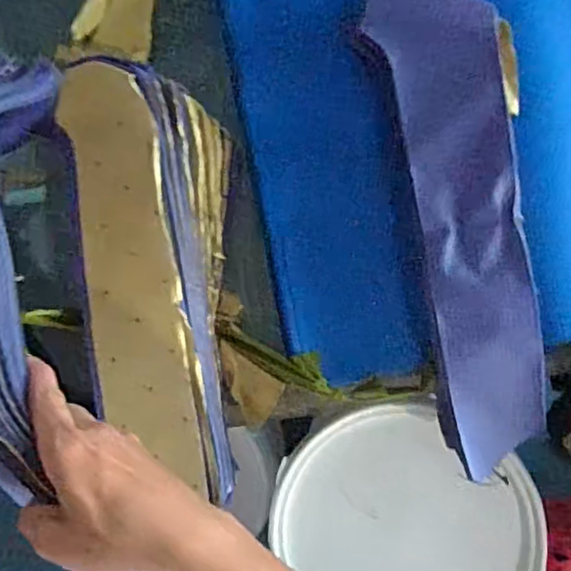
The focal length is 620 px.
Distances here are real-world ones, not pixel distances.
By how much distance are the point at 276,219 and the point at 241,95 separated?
0.131 m

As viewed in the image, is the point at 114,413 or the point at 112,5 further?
the point at 112,5

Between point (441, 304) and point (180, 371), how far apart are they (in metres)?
0.243

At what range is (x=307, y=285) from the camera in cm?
60.9

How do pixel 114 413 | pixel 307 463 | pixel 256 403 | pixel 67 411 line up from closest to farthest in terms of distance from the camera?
pixel 67 411, pixel 114 413, pixel 256 403, pixel 307 463

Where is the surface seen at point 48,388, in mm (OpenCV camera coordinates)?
(-149, 66, 391)

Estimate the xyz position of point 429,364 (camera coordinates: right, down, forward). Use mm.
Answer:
(135, 75, 572)

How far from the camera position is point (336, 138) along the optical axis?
23.90 inches

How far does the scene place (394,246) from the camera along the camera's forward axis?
23.03 inches

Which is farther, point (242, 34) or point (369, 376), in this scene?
point (242, 34)

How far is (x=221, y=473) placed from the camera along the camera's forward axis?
553mm

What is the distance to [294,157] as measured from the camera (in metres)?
0.615

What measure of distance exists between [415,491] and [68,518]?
0.461 meters

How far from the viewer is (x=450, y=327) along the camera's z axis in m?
0.559

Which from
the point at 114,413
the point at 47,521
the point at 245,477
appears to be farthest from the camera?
the point at 245,477

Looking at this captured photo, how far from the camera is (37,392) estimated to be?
0.385m

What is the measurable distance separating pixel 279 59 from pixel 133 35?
17.6 cm

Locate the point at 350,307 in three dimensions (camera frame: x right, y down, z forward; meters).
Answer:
(0.063, 0.022, 0.598)

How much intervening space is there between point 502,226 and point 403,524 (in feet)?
1.179

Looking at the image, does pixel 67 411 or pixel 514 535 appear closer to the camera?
pixel 67 411

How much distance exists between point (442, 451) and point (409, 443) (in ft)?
0.125

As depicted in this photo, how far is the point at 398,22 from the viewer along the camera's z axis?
1.972 ft

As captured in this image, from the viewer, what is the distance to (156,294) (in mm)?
553
